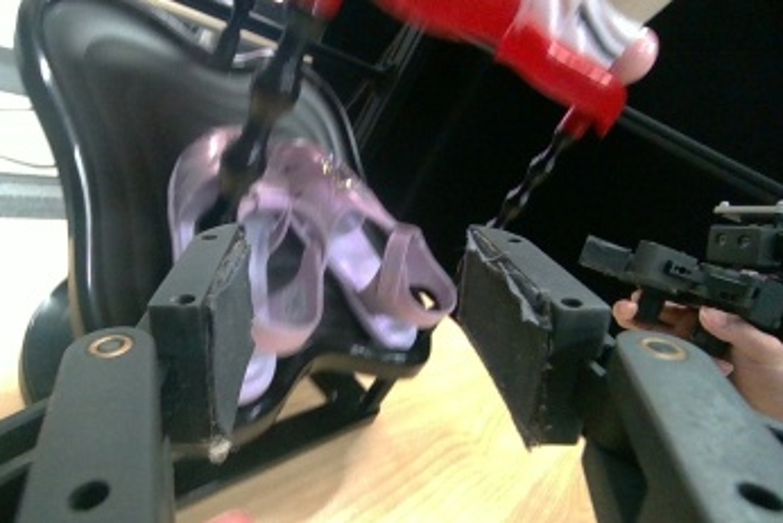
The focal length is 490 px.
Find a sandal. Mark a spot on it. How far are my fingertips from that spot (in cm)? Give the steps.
Where the fingertips would meet: pixel (347, 250), depth ≈ 10.8 cm
Sandal: pixel (394, 275), depth ≈ 33.8 cm
Forward = object depth - fingertip depth = 33.8 - 10.8 = 23.0 cm
Right of the fingertips ≈ 4.3 cm
Down from the fingertips ≈ 0.7 cm
Total distance = √(forward² + right² + down²) = √(23.0² + 4.3² + 0.7²) = 23.4 cm
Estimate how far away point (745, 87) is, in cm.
105.1
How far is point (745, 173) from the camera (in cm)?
102.0
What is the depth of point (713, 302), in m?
0.459
